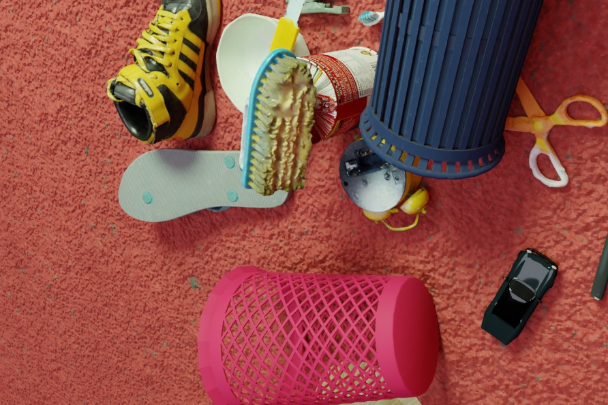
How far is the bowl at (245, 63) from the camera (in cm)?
71.6
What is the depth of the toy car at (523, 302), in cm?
65.3
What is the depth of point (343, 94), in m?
0.608
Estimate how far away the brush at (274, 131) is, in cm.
59.0
